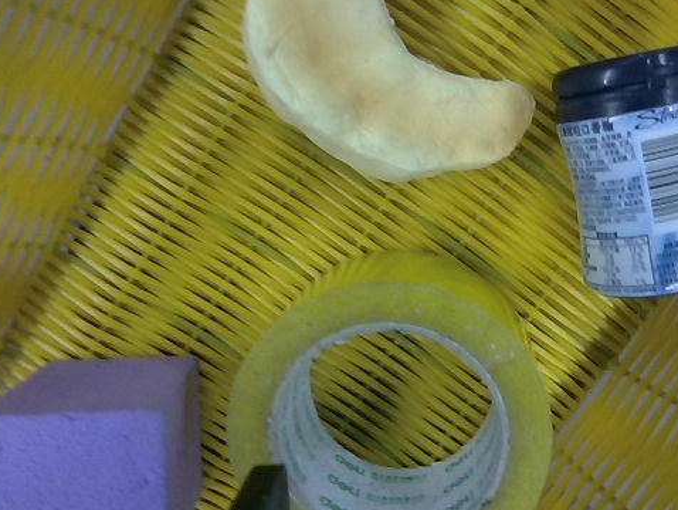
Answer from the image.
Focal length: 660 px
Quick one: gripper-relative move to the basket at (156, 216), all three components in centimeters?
12.3 left, 5.6 up, 10.5 forward
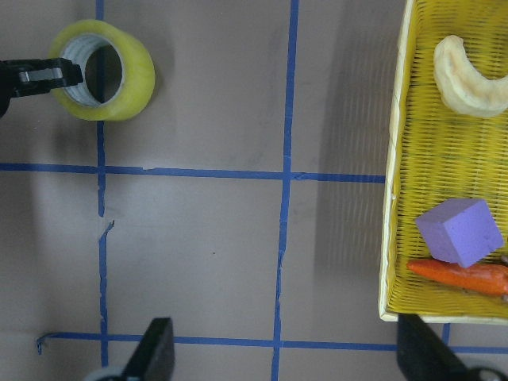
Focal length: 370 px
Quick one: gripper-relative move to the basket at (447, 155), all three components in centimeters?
23.1 right, 7.2 up, 32.4 forward
